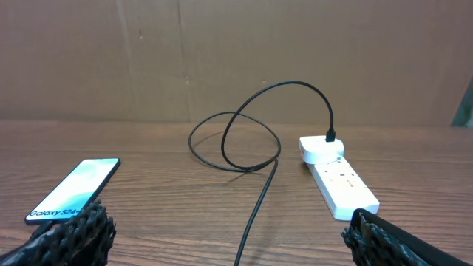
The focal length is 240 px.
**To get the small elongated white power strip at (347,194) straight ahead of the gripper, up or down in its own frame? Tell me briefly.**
You'd move down.

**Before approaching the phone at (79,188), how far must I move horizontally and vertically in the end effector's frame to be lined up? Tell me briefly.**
It's 25.6 cm left and 17.5 cm down.

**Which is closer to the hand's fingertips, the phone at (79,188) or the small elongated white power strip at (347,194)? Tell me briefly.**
Closest is the small elongated white power strip.

